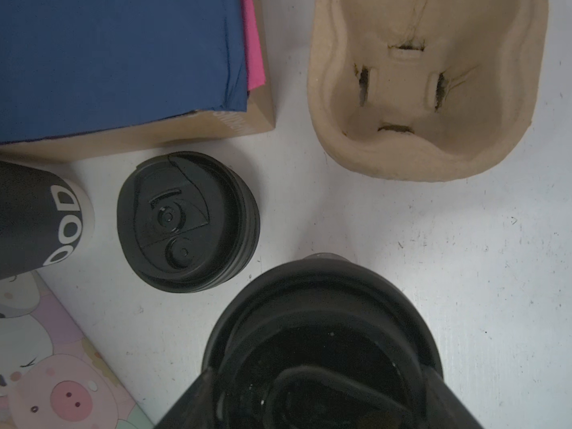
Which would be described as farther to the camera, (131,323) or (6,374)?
(131,323)

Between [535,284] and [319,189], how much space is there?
166 millimetres

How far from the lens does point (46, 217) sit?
176 mm

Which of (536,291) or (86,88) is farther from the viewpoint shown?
(536,291)

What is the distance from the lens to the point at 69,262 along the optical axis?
22.4 centimetres

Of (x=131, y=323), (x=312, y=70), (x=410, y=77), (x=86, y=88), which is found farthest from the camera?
(x=131, y=323)

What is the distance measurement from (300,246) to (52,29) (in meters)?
0.188

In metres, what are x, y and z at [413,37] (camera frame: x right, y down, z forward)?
(0.079, -0.101, 0.169)

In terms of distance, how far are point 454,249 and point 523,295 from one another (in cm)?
5.7

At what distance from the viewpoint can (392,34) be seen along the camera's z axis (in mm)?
167

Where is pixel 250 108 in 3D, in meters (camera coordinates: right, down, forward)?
(-0.018, -0.052, 0.147)

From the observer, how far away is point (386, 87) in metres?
0.180

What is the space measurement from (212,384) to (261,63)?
0.428 ft

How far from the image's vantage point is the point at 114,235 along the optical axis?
0.723 ft

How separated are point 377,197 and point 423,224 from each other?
37 millimetres

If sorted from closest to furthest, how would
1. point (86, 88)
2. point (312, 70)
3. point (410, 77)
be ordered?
1. point (312, 70)
2. point (86, 88)
3. point (410, 77)

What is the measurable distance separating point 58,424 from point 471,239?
0.987 ft

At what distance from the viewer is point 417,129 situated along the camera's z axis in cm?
17.8

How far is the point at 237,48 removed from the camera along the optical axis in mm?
135

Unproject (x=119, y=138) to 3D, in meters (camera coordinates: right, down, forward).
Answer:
(-0.104, -0.044, 0.174)

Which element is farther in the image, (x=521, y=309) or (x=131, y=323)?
(x=131, y=323)

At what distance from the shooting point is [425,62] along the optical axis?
175 millimetres

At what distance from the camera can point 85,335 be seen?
21.9 centimetres
